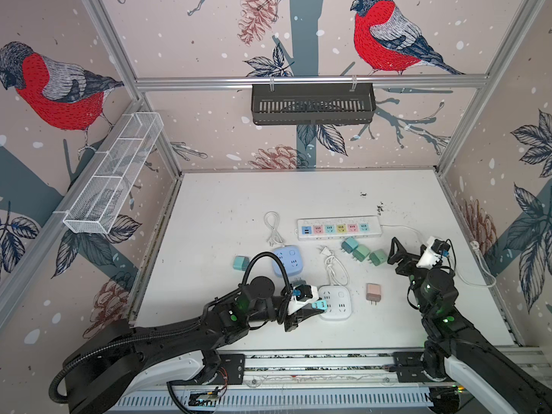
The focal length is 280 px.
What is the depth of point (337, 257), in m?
0.96
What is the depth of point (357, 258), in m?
0.95
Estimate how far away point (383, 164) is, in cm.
126.7
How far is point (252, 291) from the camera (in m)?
0.61
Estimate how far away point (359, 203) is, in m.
1.13
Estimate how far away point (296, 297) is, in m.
0.63
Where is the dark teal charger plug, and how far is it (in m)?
(350, 244), 0.969 m
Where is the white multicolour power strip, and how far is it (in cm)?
(340, 228), 100.6 cm
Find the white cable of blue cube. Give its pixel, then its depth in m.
(271, 218), 1.065 m
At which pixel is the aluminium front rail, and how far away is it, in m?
(294, 370), 0.761 m
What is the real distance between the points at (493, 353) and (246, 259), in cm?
68.5
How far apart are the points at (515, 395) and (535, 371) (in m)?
0.41
